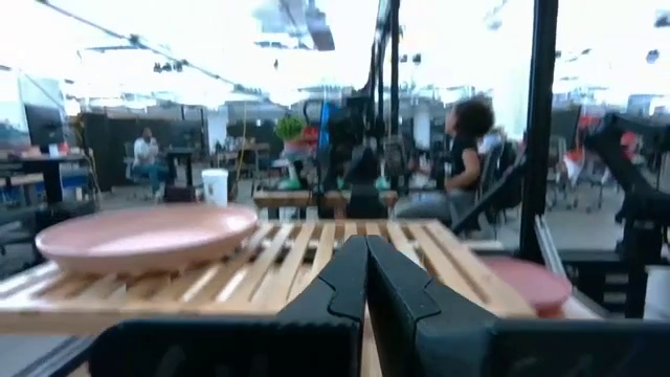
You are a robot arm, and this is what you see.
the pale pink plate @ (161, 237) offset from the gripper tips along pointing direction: 0.238 m
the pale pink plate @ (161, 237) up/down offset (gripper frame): down 0.120 m
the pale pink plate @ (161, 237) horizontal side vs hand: left
